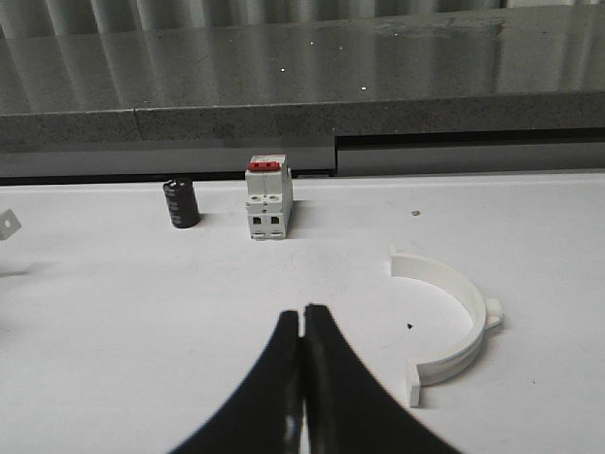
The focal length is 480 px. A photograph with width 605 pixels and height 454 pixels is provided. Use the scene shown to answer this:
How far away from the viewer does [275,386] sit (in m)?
0.080

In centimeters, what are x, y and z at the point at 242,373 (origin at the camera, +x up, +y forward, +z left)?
(-10.1, 33.2, 4.1)

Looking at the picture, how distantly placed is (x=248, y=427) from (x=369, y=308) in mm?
319

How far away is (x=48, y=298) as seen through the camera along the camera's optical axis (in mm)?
419

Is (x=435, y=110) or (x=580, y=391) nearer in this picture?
(x=580, y=391)

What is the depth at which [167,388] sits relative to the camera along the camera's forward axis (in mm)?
327

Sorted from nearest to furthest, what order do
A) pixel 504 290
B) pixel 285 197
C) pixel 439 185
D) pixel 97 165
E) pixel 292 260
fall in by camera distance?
1. pixel 504 290
2. pixel 292 260
3. pixel 285 197
4. pixel 439 185
5. pixel 97 165

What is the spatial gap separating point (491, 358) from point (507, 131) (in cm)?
31.2

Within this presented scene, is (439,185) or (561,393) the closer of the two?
(561,393)

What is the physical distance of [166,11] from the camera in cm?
104.6

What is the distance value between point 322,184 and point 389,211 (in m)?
0.100

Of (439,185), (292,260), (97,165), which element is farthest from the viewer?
(97,165)

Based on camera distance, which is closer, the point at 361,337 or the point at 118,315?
the point at 361,337

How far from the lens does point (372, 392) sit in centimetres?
7.8

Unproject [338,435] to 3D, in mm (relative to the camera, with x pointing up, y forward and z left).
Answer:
(-28, 66, -5)

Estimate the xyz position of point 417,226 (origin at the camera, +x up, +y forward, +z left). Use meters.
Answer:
(0.001, 0.475, -0.114)

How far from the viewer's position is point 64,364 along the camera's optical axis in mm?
353

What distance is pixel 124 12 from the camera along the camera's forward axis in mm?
1058

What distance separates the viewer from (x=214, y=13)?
103.4 centimetres

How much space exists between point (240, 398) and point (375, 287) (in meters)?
0.333

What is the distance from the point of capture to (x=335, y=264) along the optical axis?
431mm

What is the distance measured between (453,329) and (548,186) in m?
0.258

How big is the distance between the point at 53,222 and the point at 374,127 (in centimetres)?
37.2
